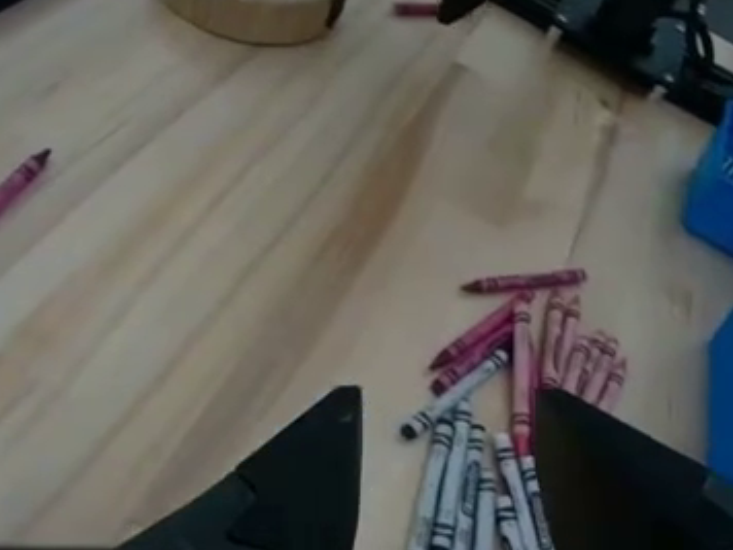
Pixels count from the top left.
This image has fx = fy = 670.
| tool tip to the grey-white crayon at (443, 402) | 23 centimeters. |
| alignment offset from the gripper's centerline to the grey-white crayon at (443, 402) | 2 centimeters right and 11 centimeters down. |
